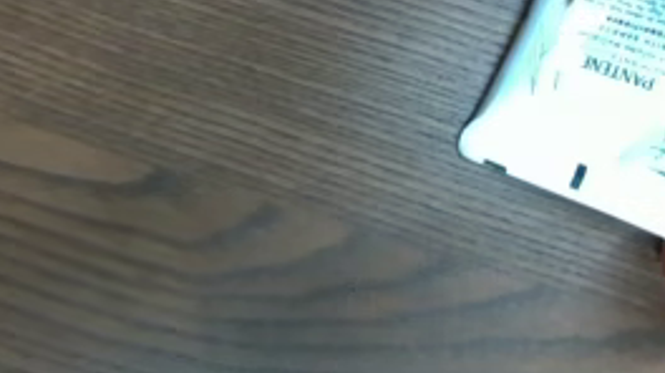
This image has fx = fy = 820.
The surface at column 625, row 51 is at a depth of 23.7 centimetres.
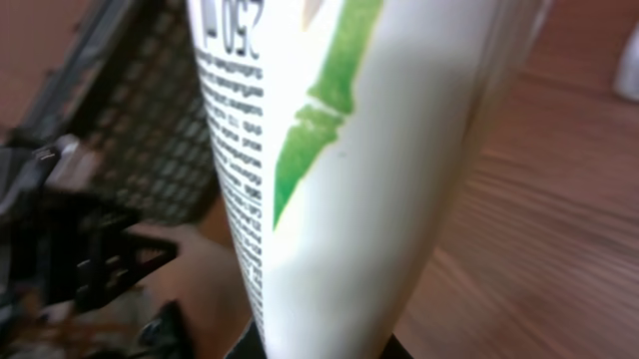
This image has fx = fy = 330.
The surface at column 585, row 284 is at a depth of 26.2 centimetres.
